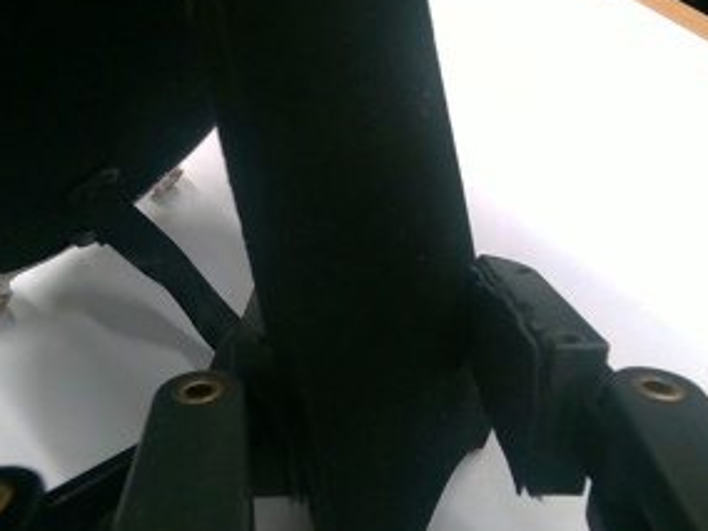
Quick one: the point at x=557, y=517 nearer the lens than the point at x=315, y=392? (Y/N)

N.

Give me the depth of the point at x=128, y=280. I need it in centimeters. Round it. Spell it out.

Fourteen centimetres.

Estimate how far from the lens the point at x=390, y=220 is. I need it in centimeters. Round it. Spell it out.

Eight centimetres.

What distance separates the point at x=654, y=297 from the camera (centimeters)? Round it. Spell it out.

Eighteen centimetres.

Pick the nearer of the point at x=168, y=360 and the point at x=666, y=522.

The point at x=666, y=522.

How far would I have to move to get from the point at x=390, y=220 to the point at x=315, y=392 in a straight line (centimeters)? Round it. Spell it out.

Three centimetres.

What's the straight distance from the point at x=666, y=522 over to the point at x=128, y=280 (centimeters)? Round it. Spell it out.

Thirteen centimetres.

